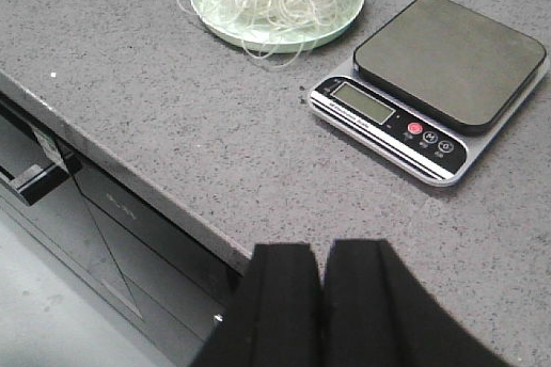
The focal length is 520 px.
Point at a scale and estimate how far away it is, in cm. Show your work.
Position in the image: (427, 91)
Edges: (373, 34), (496, 134)
Span in the image = √((496 − 373)² + (134 − 34)²) = 159 px
Actual span ≈ 14.2 cm
Distance from the camera = focal length × actual span ÷ span in the image = 520 × 14.2 ÷ 159 = 46.4 cm
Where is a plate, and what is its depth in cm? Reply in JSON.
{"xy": [256, 37], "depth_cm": 51.8}
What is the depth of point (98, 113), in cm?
45.7
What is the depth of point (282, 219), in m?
0.396
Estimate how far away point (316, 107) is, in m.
0.448
